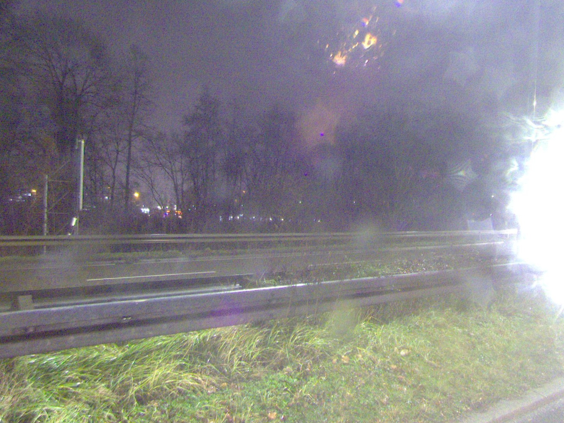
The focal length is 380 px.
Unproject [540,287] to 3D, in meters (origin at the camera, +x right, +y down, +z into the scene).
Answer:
(4.26, 1.21, 6.17)

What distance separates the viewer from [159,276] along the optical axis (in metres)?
8.46

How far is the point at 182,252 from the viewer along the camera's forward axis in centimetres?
1350

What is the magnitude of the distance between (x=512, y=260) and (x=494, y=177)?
3605 centimetres

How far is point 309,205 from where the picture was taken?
1060 inches

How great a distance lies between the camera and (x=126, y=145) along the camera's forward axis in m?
34.8

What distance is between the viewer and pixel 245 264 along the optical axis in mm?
4076

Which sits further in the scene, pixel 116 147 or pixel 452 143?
pixel 116 147

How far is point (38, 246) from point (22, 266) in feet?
5.65

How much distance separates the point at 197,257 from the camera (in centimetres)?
1325

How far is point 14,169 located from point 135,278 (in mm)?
9032

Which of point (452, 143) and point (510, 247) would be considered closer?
point (510, 247)

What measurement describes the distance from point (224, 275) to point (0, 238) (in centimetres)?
728

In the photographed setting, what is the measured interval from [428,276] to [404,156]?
2140 cm

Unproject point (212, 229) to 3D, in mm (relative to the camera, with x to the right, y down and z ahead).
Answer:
(-3273, 834, 17942)

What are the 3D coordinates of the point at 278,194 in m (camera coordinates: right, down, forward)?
(-0.17, -0.94, 21.32)

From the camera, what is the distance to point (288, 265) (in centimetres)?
427

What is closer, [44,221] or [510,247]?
[510,247]

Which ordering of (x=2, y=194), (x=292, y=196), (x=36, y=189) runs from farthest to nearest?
(x=292, y=196) → (x=2, y=194) → (x=36, y=189)

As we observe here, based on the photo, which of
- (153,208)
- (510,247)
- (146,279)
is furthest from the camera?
(153,208)

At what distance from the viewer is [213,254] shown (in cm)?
1393

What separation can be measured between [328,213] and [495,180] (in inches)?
930

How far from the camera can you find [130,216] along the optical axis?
18278 millimetres
